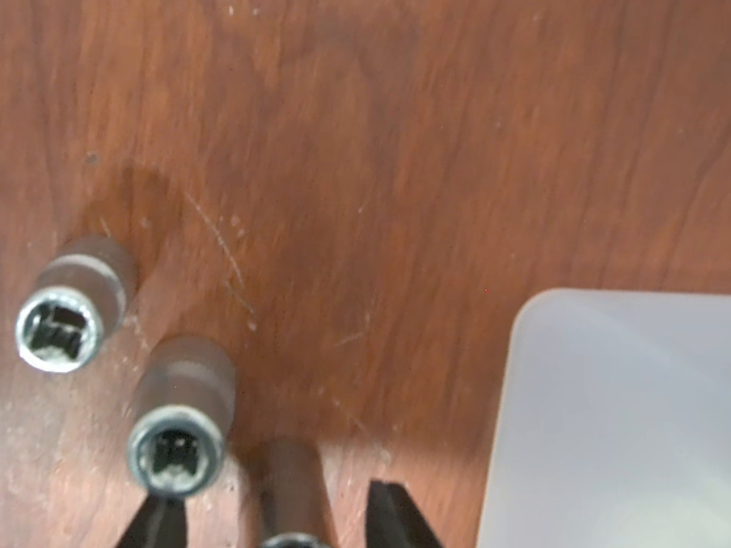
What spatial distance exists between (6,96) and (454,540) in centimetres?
12.3

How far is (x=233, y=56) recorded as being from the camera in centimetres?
8.9

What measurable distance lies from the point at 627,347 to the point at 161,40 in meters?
0.11

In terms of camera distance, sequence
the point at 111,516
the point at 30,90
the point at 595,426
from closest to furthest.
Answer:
the point at 30,90 < the point at 111,516 < the point at 595,426

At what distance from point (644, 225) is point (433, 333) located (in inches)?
1.86

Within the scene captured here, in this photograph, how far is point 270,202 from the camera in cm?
9.8

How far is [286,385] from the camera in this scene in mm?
110

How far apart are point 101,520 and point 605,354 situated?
0.355 ft

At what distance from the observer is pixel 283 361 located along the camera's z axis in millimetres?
108

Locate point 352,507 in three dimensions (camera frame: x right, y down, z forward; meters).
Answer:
(-0.004, 0.045, 0.122)

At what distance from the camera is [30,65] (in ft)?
0.27

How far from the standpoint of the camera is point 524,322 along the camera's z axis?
0.12 metres

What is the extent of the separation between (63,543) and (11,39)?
0.301 ft

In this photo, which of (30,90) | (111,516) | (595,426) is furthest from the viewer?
(595,426)

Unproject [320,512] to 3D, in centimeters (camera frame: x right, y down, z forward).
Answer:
(-0.9, 3.8, 10.0)

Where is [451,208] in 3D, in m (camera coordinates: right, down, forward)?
(0.015, -0.012, 0.108)

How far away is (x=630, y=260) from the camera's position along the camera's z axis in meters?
0.12

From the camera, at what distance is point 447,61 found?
100 mm

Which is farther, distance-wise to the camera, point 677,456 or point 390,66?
point 677,456

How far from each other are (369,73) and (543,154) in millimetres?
38

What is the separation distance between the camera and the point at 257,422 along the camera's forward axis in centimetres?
11.1

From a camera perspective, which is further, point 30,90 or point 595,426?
point 595,426

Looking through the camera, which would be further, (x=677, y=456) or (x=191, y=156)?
(x=677, y=456)
